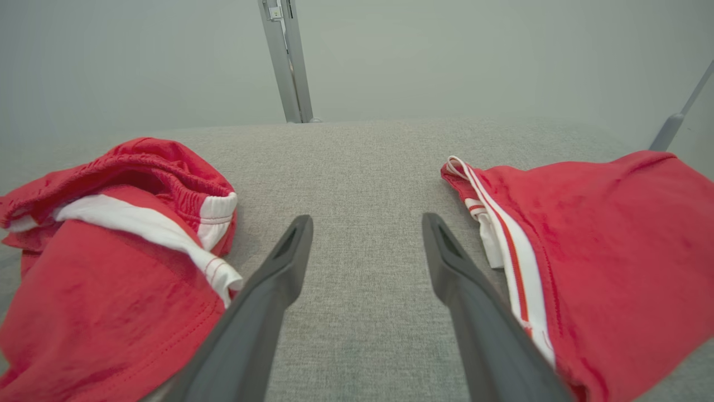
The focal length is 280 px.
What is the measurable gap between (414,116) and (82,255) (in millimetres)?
681

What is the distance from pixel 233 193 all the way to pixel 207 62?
0.623m

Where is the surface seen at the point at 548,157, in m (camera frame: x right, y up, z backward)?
(0.203, 0.045, -0.287)

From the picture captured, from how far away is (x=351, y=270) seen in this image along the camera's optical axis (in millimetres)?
185

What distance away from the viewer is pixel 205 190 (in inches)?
7.26

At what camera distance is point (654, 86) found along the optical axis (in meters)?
0.619

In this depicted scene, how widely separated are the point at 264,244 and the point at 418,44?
1.926 ft

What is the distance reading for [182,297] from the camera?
0.154 metres

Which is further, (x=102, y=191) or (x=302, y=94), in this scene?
(x=302, y=94)

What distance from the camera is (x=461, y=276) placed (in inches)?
3.02

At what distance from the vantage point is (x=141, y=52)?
2.068 ft

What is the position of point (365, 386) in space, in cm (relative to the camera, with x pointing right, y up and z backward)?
(0.4, -9.3, -13.6)

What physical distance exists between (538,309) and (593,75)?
746 millimetres

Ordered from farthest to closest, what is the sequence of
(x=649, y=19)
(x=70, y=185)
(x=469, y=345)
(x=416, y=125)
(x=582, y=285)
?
(x=649, y=19) > (x=416, y=125) > (x=70, y=185) > (x=582, y=285) > (x=469, y=345)

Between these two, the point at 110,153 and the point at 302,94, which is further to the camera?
the point at 302,94

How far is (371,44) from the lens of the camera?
0.609 metres

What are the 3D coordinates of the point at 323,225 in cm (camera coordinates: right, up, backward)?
(-2.6, -2.0, -21.6)

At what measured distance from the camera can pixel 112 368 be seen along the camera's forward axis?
133mm

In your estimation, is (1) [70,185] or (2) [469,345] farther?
(1) [70,185]

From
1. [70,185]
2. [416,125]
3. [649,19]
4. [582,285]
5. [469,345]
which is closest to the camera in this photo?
[469,345]

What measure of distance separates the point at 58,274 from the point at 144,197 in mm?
61

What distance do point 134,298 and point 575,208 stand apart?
0.895 feet

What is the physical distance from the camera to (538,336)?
130 mm
